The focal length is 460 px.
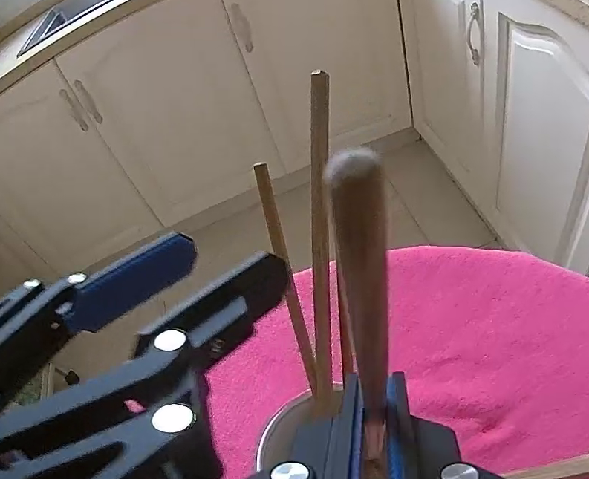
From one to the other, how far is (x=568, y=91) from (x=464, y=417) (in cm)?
54.5

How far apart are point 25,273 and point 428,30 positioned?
140.1 cm

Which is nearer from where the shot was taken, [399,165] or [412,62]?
[412,62]

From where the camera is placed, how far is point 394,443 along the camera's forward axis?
0.297ft

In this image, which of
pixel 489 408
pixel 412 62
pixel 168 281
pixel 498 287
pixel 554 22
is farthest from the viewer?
pixel 412 62

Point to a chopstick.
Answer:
[360, 273]

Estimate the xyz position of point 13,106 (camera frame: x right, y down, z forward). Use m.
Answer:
(-0.720, -0.339, 0.968)

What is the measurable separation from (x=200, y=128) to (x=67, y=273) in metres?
0.69

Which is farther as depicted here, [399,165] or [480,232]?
[399,165]

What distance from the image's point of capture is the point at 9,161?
1.07 metres

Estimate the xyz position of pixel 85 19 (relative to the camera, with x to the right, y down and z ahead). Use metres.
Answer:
(-0.513, -0.517, 0.917)

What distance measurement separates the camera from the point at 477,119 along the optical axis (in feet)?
3.13

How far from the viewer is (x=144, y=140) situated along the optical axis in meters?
1.18

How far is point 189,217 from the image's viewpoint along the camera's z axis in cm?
142.4

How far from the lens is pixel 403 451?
8.6cm

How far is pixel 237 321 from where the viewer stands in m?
0.12

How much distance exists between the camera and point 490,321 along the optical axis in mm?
321

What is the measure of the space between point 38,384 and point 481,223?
1.31 metres
